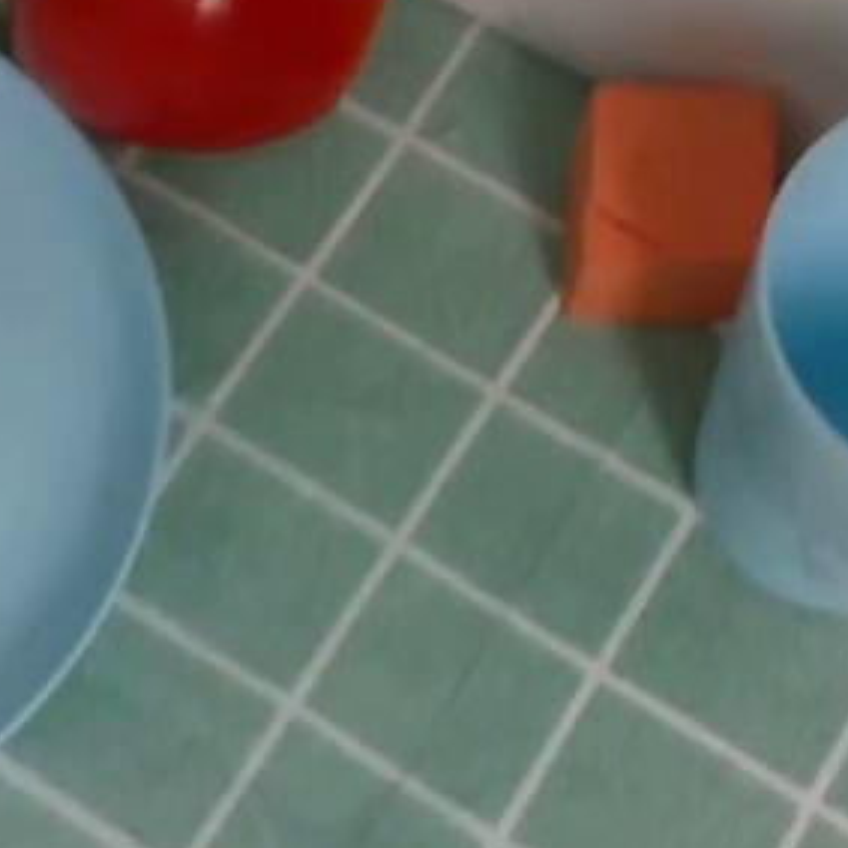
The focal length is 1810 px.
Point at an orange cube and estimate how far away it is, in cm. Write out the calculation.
Pixel: (669, 199)
Edges: (665, 319), (677, 88)
Apparent size = √((677 − 665)² + (319 − 88)²) = 231 px
Real size ≈ 5.0 cm
Distance = focal length × real size / apparent size = 1810 × 5.0 / 231 = 39.2 cm
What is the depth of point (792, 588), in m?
0.385
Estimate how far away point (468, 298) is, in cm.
41.2
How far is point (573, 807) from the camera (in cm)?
37.3
